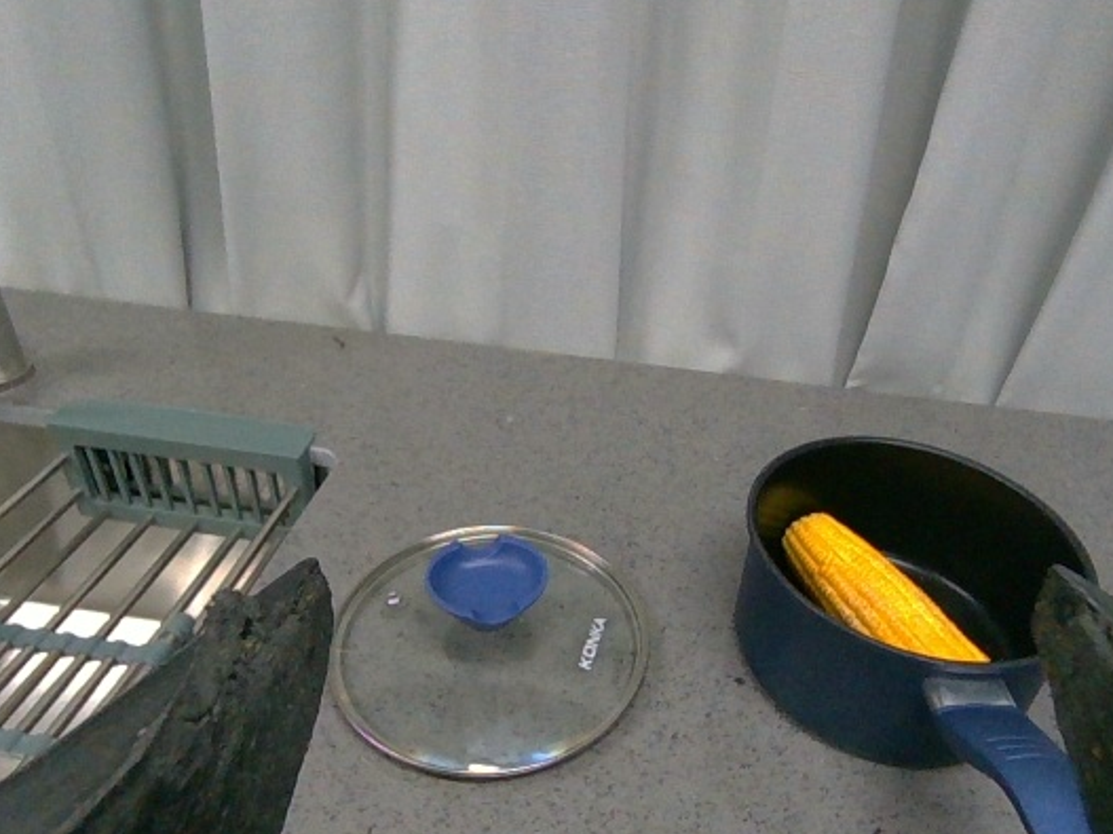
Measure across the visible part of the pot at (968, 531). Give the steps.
True span ≈ 15.0 cm
Opposite edges: (896, 766), (1070, 529)
Span in the image = √((1070 − 896)² + (766 − 529)²) = 294 px
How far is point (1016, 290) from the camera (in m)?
0.659
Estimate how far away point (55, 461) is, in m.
0.627
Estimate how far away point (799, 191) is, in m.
0.619
